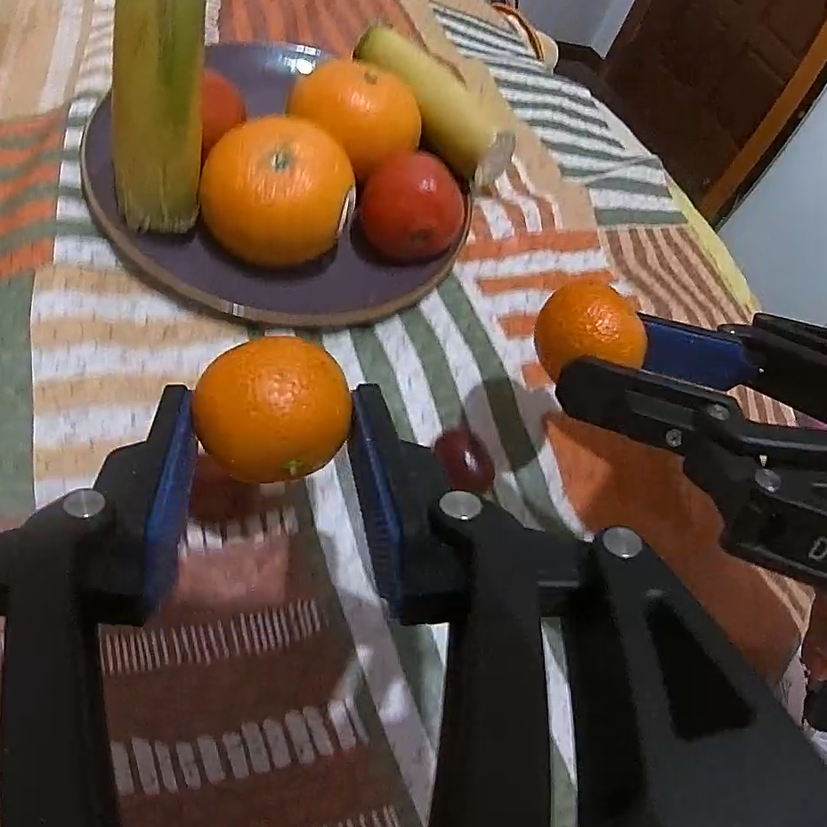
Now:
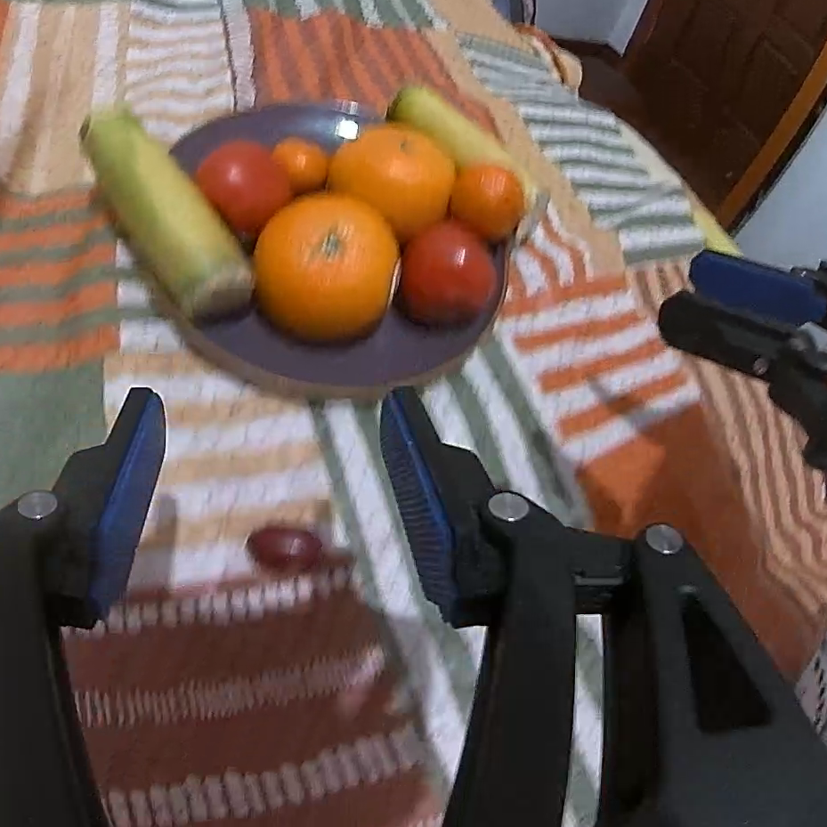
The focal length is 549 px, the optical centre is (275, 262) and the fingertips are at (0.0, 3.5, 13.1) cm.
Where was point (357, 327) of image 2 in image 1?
[306, 252]
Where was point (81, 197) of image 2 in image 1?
[32, 125]
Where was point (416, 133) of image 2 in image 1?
[380, 69]
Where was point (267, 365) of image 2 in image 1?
[207, 288]
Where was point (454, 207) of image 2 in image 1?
[415, 138]
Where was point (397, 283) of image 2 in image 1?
[352, 210]
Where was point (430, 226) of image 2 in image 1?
[389, 156]
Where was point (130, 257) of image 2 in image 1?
[74, 178]
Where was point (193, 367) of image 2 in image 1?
[128, 285]
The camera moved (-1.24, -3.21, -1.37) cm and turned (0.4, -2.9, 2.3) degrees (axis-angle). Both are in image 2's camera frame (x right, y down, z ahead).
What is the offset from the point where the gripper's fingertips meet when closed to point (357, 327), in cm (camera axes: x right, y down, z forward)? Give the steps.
Match in image 1: (306, 252)
Lens distortion: small
Corrected for the turn = (306, 252) rotated by (-0.4, 2.9, -2.3) degrees = (334, 254)
Shift in y = 254 − 327 = -73 px
Pixels from centre = 254 − 262 = -8 px
Depth = (focal length × move down − pixels from centre × move ahead) ÷ shift = (549 × (-3.21) − (-8) × (-1.37)) ÷ (-73) = (-1762.29 − 10.96) ÷ (-73) = -1773.25 ÷ (-73) = 24.3 cm
Right of the camera = (x − centre x) × depth ÷ focal length = (357 − 275) × 24.3 ÷ 549 = 3.6 cm
Down from the camera = (y − centre y) × depth ÷ focal length = (327 − 262) × 24.3 ÷ 549 = 2.9 cm
Offset = (right, down, depth) − fingertips = (3.6, 2.9, 24.3) − (0.0, 3.5, 13.1) = (3.6, -0.6, 11.2) cm
Is that point where the fingertips would close? no
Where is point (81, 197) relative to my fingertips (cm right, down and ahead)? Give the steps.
Match in image 1: (32, 125)
Lens distortion: too large to triangulate
Estimated depth ≈ 29.5 cm
Right of the camera ≈ -11.0 cm
Down from the camera ≈ -3.7 cm
Offset = (right, down, depth) − fingertips = (-11.0, -3.7, 29.5) − (0.0, 3.5, 13.1) = (-11.0, -7.2, 16.4) cm
Is that point where the fingertips would close? no
